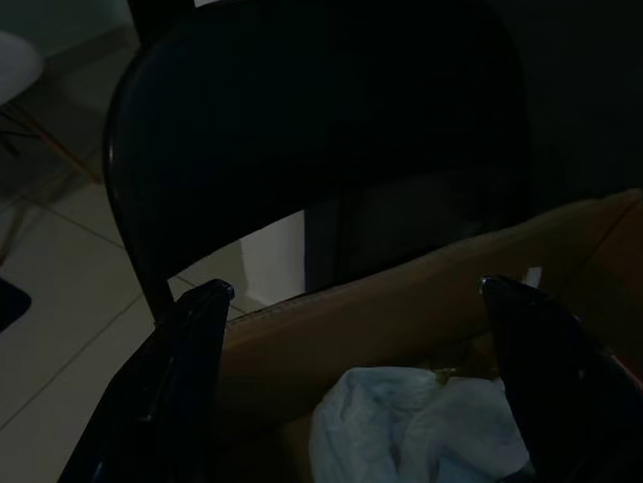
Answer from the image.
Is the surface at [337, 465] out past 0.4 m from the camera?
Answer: No
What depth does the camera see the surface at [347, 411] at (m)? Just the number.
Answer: 0.344
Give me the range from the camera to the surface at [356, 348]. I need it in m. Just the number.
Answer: 0.355
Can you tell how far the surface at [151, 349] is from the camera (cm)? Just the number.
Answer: 7.7
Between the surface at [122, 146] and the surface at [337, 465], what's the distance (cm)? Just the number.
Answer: 28.4
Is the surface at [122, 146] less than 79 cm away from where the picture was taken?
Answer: Yes
